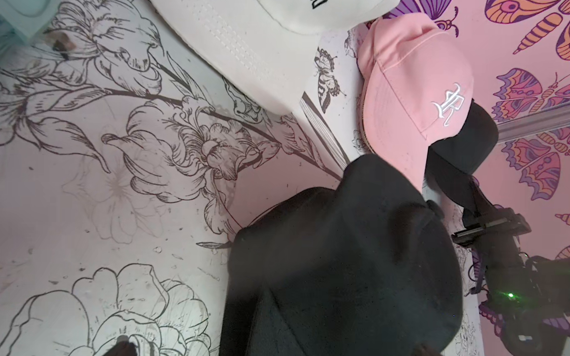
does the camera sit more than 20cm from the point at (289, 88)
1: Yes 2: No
1
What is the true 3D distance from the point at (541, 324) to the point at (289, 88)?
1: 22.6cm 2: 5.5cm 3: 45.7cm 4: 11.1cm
3
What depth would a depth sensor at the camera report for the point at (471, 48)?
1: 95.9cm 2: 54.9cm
2
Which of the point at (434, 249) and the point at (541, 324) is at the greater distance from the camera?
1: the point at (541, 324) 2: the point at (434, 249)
1
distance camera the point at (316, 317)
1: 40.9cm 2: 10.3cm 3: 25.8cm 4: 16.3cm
4
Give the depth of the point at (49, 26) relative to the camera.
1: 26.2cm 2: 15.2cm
2
